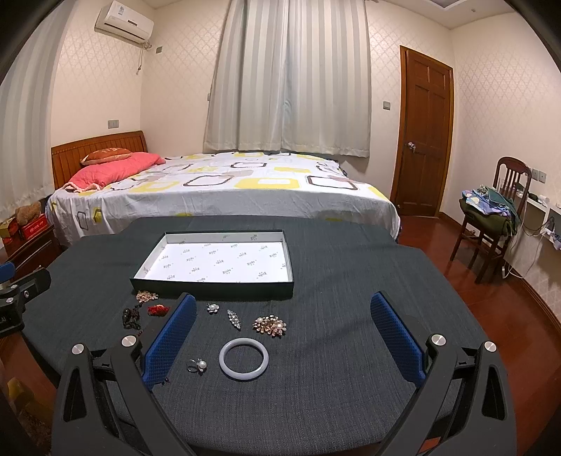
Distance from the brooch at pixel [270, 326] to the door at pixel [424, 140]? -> ~100.9 inches
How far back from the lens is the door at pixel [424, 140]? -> ~74.0 inches
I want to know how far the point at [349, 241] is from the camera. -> ~23.8 inches
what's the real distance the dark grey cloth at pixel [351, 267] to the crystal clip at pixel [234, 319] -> ~11.2 inches
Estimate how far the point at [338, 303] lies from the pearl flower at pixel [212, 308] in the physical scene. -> ~8.8 inches
